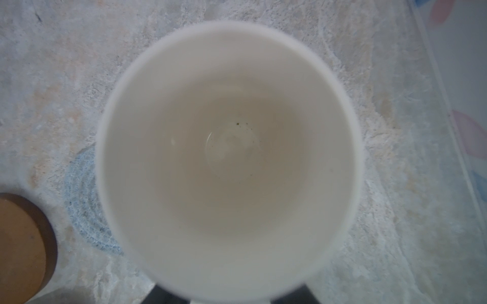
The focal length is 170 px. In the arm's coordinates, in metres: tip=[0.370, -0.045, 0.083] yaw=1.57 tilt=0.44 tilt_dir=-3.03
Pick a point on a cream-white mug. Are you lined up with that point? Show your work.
Cream-white mug: at (229, 145)
Where the gripper would land: (232, 205)
Error right in the picture ≈ -0.003 m
Error up in the picture ≈ 0.054 m
Picture right, in the arm's axes = (cos(yaw), sin(yaw)) = (cos(1.57), sin(1.57)) = (0.001, 1.000)
Picture up, in the arm's axes = (-sin(yaw), cos(yaw)) = (-1.000, 0.001)
Move = error right · picture right + error up · picture up = -0.003 · (0.001, 1.000) + 0.054 · (-1.000, 0.001) = (-0.054, -0.003) m
Goal = tip + move = (0.370, -0.045) + (-0.054, -0.003) = (0.316, -0.048) m
Distance to move = √((-0.054)² + (-0.003)²) = 0.054 m
Lined up (within 0.02 m)? 0.054 ≥ 0.02, so no
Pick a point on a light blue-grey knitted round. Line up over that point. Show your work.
Light blue-grey knitted round: at (83, 206)
Where the gripper would land: (232, 205)
Error right in the picture ≈ -0.143 m
Error up in the picture ≈ 0.000 m
Picture right, in the arm's axes = (cos(yaw), sin(yaw)) = (cos(1.57), sin(1.57)) = (0.001, 1.000)
Picture up, in the arm's axes = (-sin(yaw), cos(yaw)) = (-1.000, 0.001)
Move = error right · picture right + error up · picture up = -0.143 · (0.001, 1.000) + 0.000 · (-1.000, 0.001) = (0.000, -0.143) m
Goal = tip + move = (0.370, -0.045) + (0.000, -0.143) = (0.370, -0.188) m
Distance to move = √(0.000² + (-0.143)²) = 0.143 m
Lined up to begin with (within 0.02 m)? 0.143 ≥ 0.02, so no
